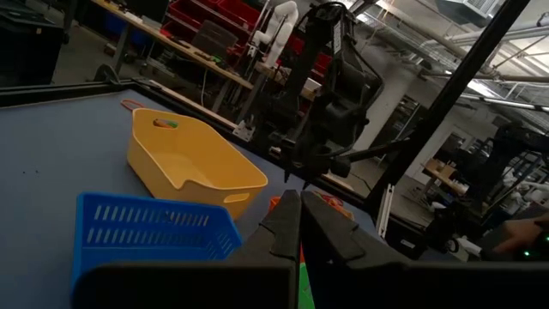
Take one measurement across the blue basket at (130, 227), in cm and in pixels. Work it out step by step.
Actual size ~ 16.0 cm
Edge pixels: (75, 240), (227, 212)
Size in pixels = sqrt((227 - 75)**2 + (240 - 212)**2) = 155 px
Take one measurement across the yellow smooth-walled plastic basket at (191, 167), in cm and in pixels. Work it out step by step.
Actual size ~ 20.5 cm
Edge pixels: (130, 145), (266, 183)
Size in pixels = sqrt((266 - 130)**2 + (183 - 145)**2) = 141 px
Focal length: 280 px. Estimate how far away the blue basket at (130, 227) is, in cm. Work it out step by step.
Distance from the camera = focal length * actual size / size in pixels = 280 * 16.0 / 155 = 28.9 cm
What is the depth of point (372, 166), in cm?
496.0
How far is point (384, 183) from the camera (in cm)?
78.1
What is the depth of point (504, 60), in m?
3.825
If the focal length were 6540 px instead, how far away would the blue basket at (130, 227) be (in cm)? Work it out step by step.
Distance from the camera = focal length * actual size / size in pixels = 6540 * 16.0 / 155 = 675.1 cm
